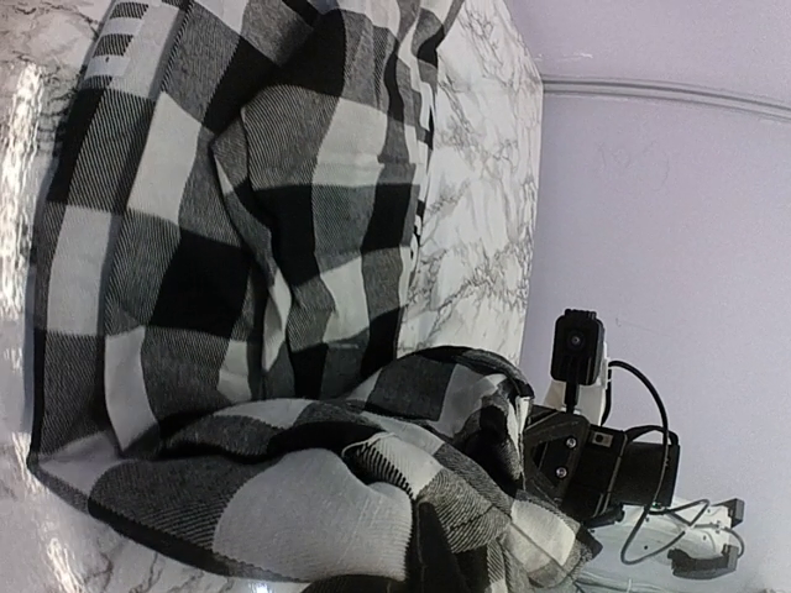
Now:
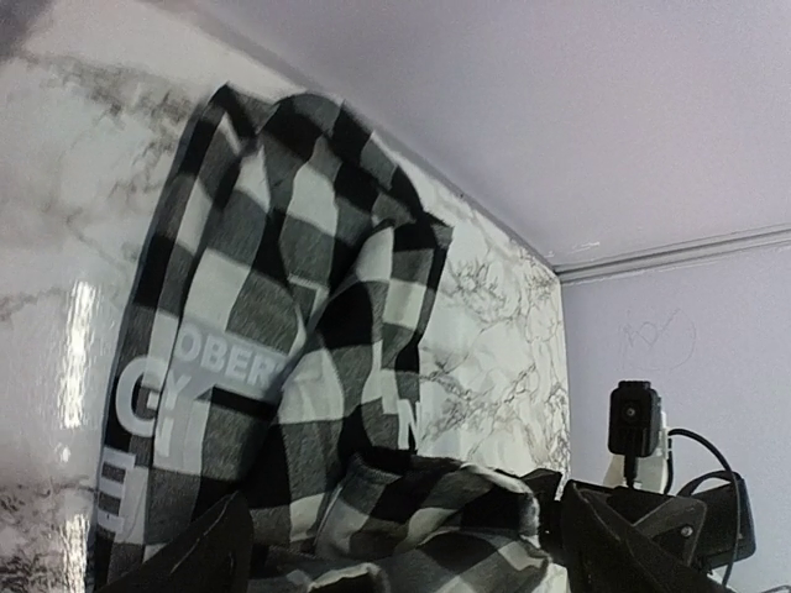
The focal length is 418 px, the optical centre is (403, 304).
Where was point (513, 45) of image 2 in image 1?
out of view
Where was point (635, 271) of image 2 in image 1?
[619, 97]
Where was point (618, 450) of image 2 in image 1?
moved
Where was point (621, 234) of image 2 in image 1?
[615, 52]
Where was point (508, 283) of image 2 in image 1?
[506, 55]
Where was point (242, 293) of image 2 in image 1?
out of view
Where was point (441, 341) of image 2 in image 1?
[453, 62]
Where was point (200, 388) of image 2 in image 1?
out of view
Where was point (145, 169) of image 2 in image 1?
out of view
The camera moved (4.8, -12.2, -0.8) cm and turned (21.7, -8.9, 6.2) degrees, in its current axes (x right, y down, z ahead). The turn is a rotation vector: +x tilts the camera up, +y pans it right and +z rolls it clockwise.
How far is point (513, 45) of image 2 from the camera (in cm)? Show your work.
In image 1: out of view, so can't triangulate
Depth by eye ≈ 27.0 cm
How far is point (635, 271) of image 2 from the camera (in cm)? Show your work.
In image 1: (619, 97)
Lens distortion: too large to triangulate
Depth by eye ≈ 71.5 cm
